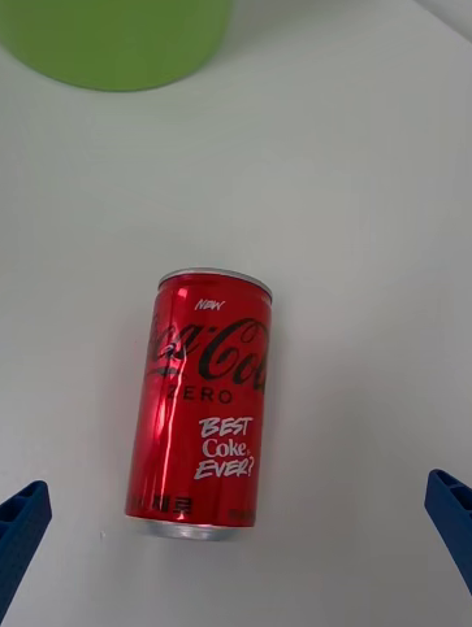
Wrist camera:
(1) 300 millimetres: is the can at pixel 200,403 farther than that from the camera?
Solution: No
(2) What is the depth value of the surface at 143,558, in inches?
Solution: 8 inches
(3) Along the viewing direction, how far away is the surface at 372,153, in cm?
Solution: 31 centimetres
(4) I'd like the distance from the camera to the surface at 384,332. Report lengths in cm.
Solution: 27 centimetres
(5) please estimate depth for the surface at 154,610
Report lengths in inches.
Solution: 8 inches
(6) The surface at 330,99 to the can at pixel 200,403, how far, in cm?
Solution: 22 centimetres
